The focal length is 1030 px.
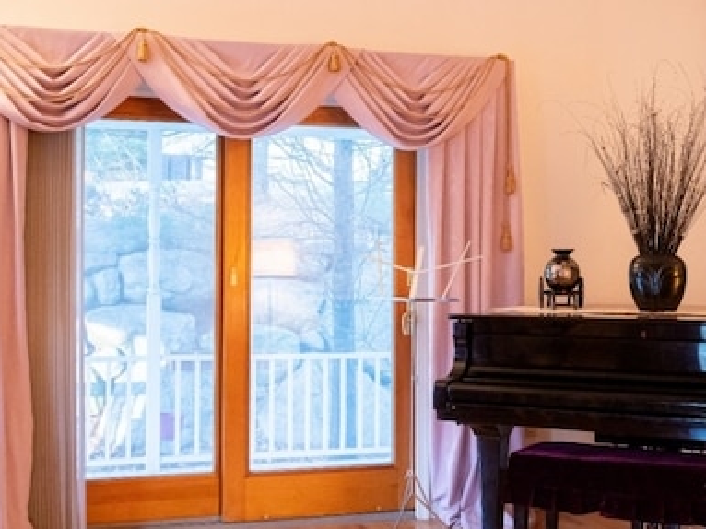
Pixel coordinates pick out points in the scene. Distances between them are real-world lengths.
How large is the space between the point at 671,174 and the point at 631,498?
1.43 metres

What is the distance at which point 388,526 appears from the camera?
4660mm

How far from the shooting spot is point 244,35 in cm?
450

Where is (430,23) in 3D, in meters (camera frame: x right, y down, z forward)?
(0.36, -1.11, 4.72)

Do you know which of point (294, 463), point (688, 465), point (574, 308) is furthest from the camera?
point (294, 463)

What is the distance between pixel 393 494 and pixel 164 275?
4.75 feet

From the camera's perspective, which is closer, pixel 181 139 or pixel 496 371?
pixel 496 371

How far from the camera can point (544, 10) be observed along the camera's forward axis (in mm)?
4878

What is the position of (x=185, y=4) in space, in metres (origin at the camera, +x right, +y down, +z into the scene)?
(-0.71, -1.11, 4.44)

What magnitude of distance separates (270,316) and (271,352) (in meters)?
0.18

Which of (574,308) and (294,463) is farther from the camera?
(294,463)

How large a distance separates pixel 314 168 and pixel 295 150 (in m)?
0.12

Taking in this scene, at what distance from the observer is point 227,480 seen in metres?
4.60

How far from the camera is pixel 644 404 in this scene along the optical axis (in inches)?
134

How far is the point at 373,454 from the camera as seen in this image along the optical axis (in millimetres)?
4843

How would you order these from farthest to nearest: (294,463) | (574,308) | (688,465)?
(294,463) > (574,308) > (688,465)

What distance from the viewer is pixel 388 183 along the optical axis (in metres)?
4.81

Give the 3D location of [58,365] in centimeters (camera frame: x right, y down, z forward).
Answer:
(-119, 41, 428)

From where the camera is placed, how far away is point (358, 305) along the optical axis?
4815 mm

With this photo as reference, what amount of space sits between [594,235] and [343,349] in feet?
4.40

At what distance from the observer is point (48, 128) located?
4132mm

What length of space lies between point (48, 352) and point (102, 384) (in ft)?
1.43

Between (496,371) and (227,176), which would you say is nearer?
(496,371)
